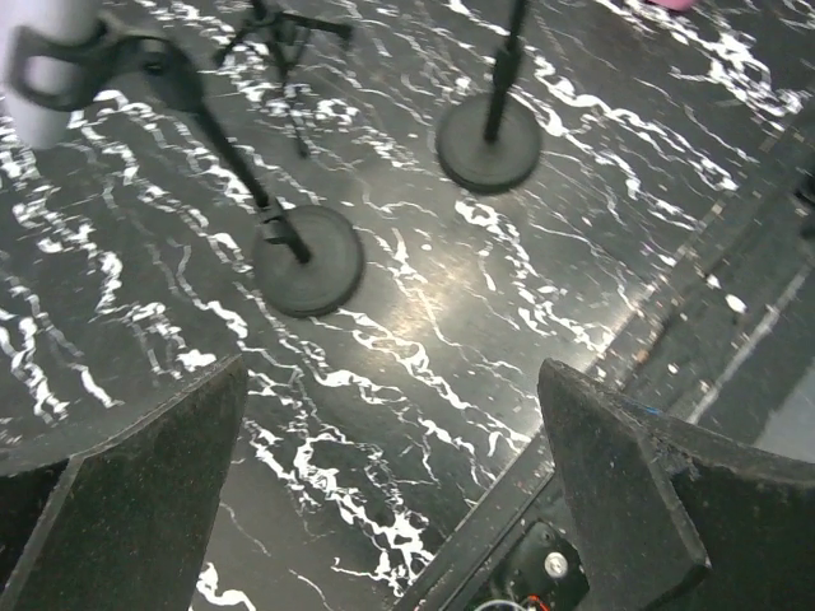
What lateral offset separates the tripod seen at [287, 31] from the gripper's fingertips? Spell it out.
left: four inches

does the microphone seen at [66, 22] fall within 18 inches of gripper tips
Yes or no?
yes

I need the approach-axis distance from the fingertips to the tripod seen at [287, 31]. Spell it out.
sixteen inches

